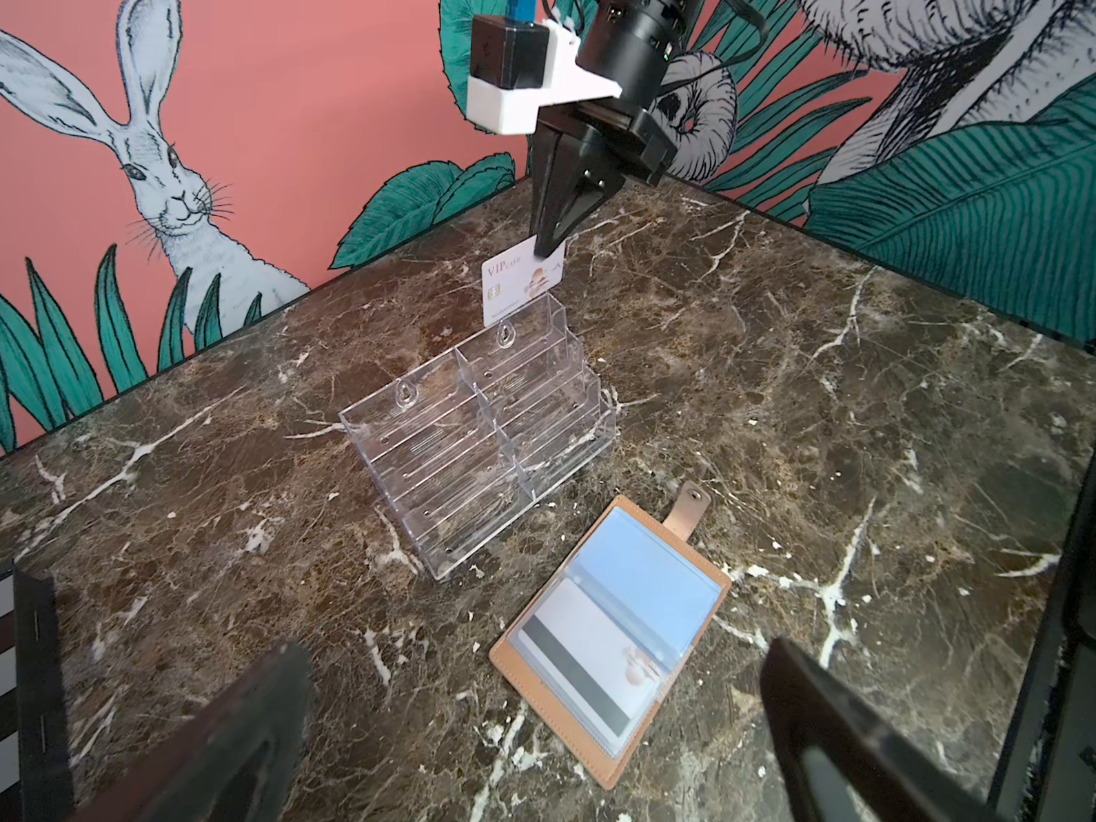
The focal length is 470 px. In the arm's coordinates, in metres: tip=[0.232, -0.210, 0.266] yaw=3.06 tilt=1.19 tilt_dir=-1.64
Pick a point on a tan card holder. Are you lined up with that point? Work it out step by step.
Tan card holder: at (604, 765)
Spot straight below the gripper: (540, 782)
Error right in the picture ≈ 0.041 m
Error up in the picture ≈ 0.007 m
Picture right, in the arm's axes = (cos(yaw), sin(yaw)) = (cos(3.06), sin(3.06)) = (-0.997, 0.082)
Picture up, in the arm's axes = (-sin(yaw), cos(yaw)) = (-0.082, -0.997)
Move = error right × picture right + error up × picture up = 0.041 × (-0.997, 0.082) + 0.007 × (-0.082, -0.997) = (-0.041, -0.004) m
Target = tip + move = (0.232, -0.210) + (-0.041, -0.004) = (0.191, -0.214) m
Length of the move = √((-0.041)² + (-0.004)²) = 0.041 m
Lined up (within 0.02 m)? 0.041 ≥ 0.02, so no
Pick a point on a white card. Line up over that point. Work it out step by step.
White card: at (522, 277)
Spot straight below the gripper: (540, 782)
Error right in the picture ≈ -0.004 m
Error up in the picture ≈ 0.276 m
Picture right, in the arm's axes = (cos(yaw), sin(yaw)) = (cos(3.06), sin(3.06)) = (-0.997, 0.082)
Picture up, in the arm's axes = (-sin(yaw), cos(yaw)) = (-0.082, -0.997)
Move = error right × picture right + error up × picture up = -0.004 × (-0.997, 0.082) + 0.276 × (-0.082, -0.997) = (-0.019, -0.276) m
Target = tip + move = (0.232, -0.210) + (-0.019, -0.276) = (0.213, -0.486) m
Length of the move = √((-0.019)² + (-0.276)²) = 0.277 m
Lined up before the move (within 0.02 m)? 0.277 ≥ 0.02, so no
